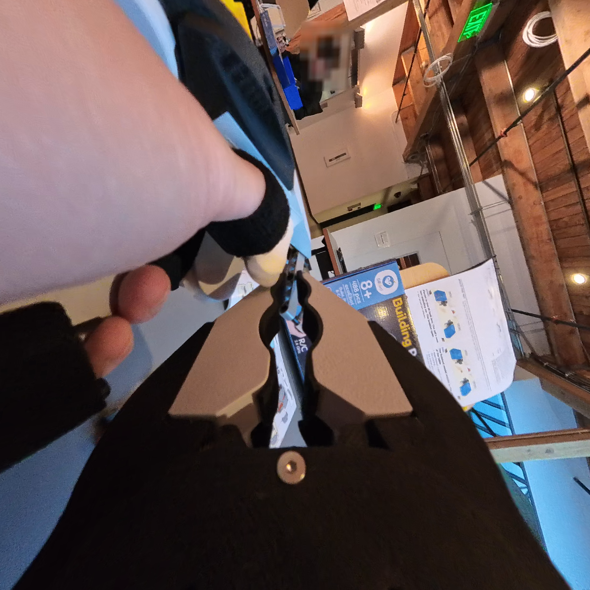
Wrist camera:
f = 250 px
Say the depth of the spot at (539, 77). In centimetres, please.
290.5 centimetres.
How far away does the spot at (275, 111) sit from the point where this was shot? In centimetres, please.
8.6 centimetres.
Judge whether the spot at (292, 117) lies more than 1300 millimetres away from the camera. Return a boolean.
True
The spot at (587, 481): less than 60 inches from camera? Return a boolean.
False
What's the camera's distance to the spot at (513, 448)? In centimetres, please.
254.1 centimetres.
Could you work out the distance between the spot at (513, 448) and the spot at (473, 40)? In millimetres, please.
4980 millimetres.
